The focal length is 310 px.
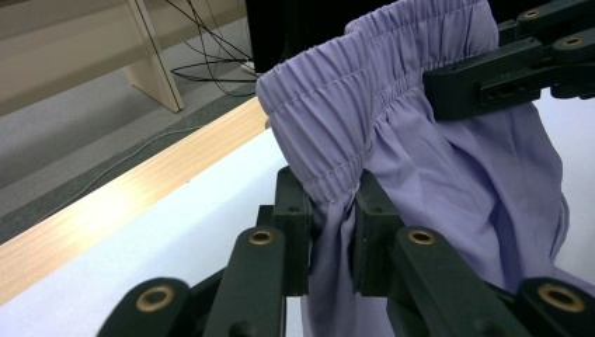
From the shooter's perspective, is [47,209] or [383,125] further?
[47,209]

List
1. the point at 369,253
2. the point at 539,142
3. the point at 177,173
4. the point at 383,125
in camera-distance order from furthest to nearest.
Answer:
the point at 177,173
the point at 539,142
the point at 383,125
the point at 369,253

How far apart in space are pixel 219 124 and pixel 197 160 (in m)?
0.08

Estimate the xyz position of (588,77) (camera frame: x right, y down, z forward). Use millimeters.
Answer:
(104, -32, 108)

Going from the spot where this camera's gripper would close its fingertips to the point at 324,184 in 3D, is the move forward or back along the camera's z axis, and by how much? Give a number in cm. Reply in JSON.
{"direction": "back", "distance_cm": 2.6}

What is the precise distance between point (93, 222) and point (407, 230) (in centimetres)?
34.4

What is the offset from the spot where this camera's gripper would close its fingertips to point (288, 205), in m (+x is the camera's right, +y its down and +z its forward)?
(-0.012, 0.002, -0.031)

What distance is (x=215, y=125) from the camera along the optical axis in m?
0.42

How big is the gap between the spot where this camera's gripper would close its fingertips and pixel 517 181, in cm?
8.8

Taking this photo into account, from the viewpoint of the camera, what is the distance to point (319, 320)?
0.09 m

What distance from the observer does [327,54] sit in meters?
0.08

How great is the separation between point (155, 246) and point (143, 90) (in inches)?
72.30

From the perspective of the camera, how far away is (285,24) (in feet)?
4.35

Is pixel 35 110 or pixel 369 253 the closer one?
pixel 369 253

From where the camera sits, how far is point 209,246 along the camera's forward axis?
26.1 centimetres

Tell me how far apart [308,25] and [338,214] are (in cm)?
137.7

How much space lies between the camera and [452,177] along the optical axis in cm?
11.7

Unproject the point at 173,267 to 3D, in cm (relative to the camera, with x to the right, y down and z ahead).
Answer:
(-10.2, 8.1, 25.0)

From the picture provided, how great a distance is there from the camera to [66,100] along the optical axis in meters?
1.89

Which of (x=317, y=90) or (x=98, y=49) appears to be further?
(x=98, y=49)

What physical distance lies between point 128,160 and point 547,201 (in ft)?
5.17

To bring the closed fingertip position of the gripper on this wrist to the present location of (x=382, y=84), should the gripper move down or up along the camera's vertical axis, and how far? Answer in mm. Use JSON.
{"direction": "up", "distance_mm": 38}

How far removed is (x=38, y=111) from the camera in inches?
71.44

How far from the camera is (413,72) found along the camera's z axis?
0.11 metres

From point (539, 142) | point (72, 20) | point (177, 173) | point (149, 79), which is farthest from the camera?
point (149, 79)

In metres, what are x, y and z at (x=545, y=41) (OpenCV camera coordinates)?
(0.111, -0.057, 0.135)

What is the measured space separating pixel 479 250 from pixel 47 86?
61.47 inches
